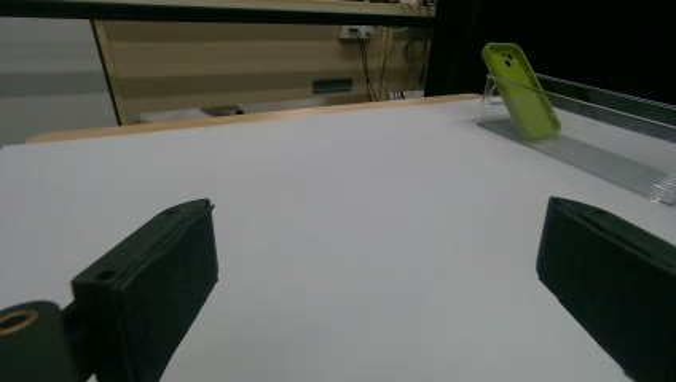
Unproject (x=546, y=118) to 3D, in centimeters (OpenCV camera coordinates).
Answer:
(25.9, -9.1, 43.0)

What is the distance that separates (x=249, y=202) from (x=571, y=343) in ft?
0.80

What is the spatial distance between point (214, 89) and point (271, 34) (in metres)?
0.33

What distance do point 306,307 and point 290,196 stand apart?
127mm

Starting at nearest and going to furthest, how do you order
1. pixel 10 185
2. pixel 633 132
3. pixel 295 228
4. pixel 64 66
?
pixel 295 228
pixel 10 185
pixel 633 132
pixel 64 66

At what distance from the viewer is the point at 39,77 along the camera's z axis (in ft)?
3.67

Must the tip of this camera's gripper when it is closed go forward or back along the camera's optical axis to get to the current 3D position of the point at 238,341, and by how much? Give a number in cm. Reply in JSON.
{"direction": "forward", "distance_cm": 6.6}

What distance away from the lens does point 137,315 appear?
6.1cm

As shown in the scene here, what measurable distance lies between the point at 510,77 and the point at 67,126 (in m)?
1.41

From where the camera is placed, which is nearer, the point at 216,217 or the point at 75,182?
the point at 216,217

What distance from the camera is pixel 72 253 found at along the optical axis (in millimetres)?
228

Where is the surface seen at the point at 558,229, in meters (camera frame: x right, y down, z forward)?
(0.055, 0.010, 0.086)

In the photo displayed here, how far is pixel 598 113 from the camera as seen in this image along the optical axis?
37.9 cm

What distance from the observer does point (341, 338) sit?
0.607 ft

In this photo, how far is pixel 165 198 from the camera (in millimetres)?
295

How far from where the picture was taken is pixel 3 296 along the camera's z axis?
19.5 centimetres

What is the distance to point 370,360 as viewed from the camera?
17.4cm

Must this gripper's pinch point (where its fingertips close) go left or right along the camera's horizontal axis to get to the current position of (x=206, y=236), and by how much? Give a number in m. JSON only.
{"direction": "left", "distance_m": 0.042}

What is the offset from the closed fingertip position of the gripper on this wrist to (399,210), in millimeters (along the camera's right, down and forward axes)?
(43, 10, 185)

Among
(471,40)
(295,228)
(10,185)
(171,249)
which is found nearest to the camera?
(171,249)

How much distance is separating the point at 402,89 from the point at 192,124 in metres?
1.52

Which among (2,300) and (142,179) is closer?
(2,300)

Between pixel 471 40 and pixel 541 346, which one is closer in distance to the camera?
pixel 541 346

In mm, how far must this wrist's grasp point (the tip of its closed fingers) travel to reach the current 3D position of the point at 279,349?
105

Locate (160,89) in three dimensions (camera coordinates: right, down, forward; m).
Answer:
(-0.691, -0.393, 1.334)

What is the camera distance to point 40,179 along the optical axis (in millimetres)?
310

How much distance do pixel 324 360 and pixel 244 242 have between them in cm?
10.9
